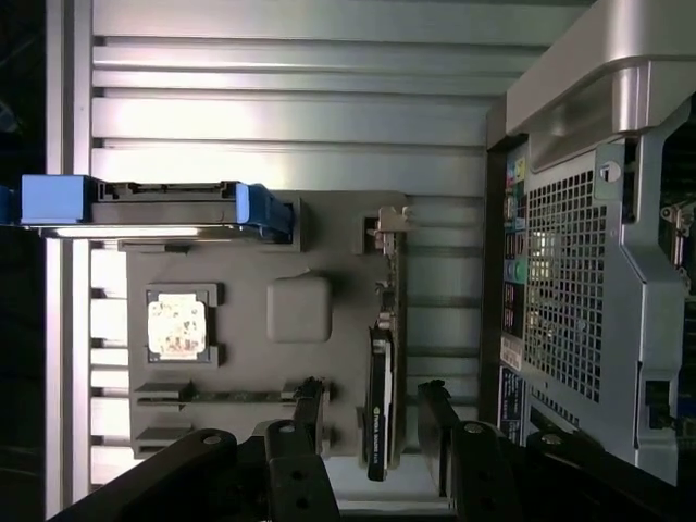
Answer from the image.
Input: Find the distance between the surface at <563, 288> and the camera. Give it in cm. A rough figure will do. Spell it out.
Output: twenty-three centimetres
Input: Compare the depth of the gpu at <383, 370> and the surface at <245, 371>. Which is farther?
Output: the surface at <245, 371>
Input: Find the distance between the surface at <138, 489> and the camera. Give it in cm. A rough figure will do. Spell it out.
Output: eight centimetres
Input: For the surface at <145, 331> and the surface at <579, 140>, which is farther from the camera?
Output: the surface at <145, 331>
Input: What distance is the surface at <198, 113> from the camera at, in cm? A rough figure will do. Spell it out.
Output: thirty-four centimetres
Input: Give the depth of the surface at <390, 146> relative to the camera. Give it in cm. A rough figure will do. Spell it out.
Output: thirty-four centimetres
